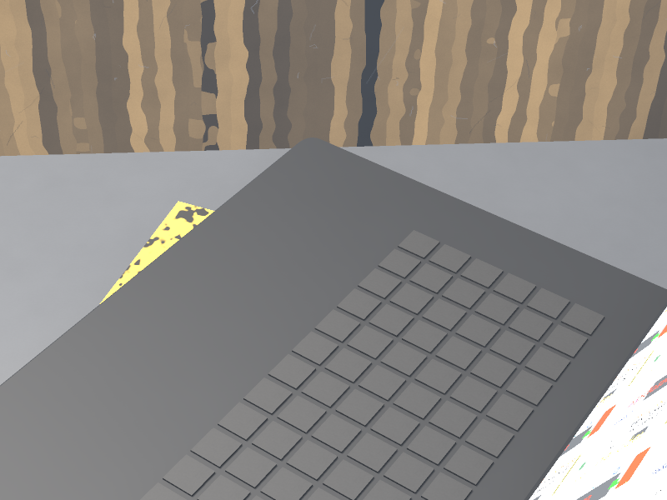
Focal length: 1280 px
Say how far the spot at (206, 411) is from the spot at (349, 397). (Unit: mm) 66
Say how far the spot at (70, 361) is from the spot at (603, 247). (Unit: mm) 291
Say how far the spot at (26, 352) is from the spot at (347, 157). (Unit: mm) 216
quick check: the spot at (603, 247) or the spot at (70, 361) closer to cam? spot at (70, 361)
